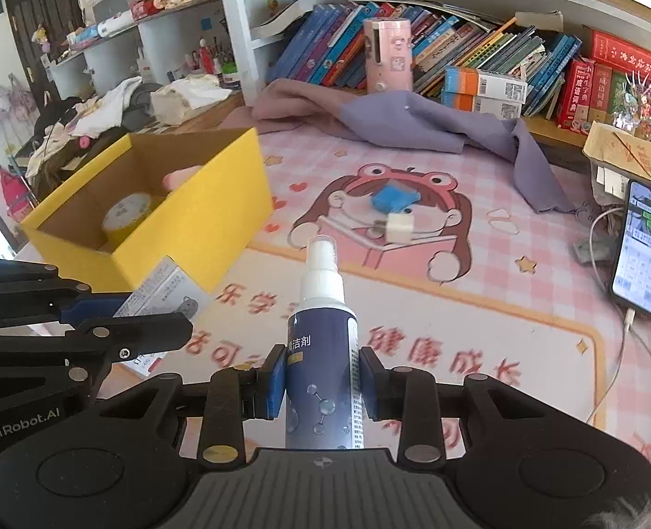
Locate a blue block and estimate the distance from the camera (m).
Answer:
[392,198], 0.410 m

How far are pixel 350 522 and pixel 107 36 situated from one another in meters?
1.327

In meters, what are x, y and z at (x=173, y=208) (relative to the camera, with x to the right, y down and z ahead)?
(-0.131, -0.049, 0.274)

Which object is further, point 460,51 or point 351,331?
point 460,51

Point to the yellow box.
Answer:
[222,205]

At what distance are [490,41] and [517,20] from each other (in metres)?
0.076

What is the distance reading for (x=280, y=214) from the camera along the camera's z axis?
17.15 inches

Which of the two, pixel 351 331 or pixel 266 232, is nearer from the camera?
pixel 351 331

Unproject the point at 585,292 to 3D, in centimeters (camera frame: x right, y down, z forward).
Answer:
(28.5, 2.9, 29.6)

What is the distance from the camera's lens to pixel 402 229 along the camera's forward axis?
0.358m

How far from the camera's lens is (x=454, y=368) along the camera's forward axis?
26.4 cm

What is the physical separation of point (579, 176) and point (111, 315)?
2.111 ft

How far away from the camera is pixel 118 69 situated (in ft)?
3.355

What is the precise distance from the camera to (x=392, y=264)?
35.5 cm

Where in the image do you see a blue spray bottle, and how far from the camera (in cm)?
(323, 362), 12.7 cm

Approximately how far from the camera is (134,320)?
129mm

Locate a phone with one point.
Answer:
[643, 256]

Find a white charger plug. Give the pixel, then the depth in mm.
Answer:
[399, 228], 359 mm

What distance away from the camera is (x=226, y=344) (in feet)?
0.996

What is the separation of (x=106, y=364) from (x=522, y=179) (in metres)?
0.511

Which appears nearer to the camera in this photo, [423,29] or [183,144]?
[183,144]

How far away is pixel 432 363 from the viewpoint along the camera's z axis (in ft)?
0.890
